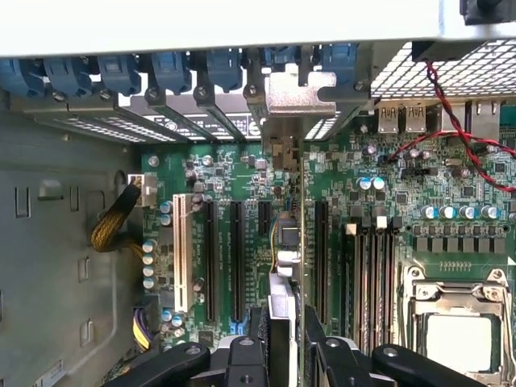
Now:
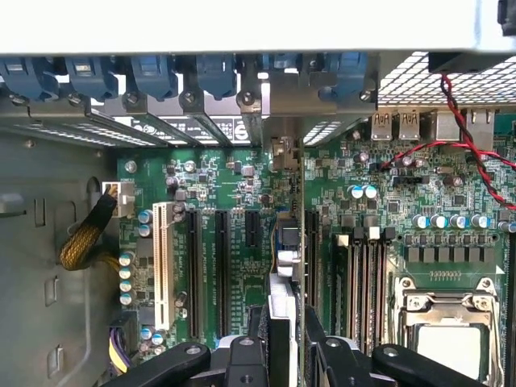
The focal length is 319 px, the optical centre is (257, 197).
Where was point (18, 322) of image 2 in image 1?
[55, 293]
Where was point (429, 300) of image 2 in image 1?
[438, 289]
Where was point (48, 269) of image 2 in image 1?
[81, 250]
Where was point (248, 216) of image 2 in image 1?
[261, 206]
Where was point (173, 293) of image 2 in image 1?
[192, 279]
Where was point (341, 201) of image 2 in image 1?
[350, 193]
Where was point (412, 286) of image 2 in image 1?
[421, 276]
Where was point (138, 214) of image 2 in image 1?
[160, 205]
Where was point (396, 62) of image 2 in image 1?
[389, 55]
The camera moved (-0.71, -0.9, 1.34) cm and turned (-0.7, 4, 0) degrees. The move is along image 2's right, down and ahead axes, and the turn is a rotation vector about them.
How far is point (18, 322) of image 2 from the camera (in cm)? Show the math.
Match in image 1: (55, 293)
Lens distortion: small
With the camera's turn undone = (55, 293) rotated by (0.7, -4, 0) degrees = (23, 293)
Disparity in y = 293 - 322 = -29 px
Pixels from centre = 293 - 197 = 96 px
Depth = (focal length * move down - pixels from centre * move ahead) / disparity = (319 * (-0.9) - 96 * 1.34) / (-29) = (-287.1 - 128.64) / (-29) = -415.74 / (-29) = 14.3 cm
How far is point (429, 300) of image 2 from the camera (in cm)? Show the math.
Match in image 1: (438, 289)
Lens distortion: small
With the camera's turn undone = (438, 289) rotated by (0.7, -4, 0) degrees = (409, 282)
Disparity in x = 409 - 429 = -20 px
Pixels from centre = 409 - 257 = 152 px
Depth = (focal length * move right - pixels from centre * move ahead) / disparity = (319 * (-0.71) - 152 * 1.34) / (-20) = (-226.49 - 203.68) / (-20) = -430.17 / (-20) = 21.5 cm
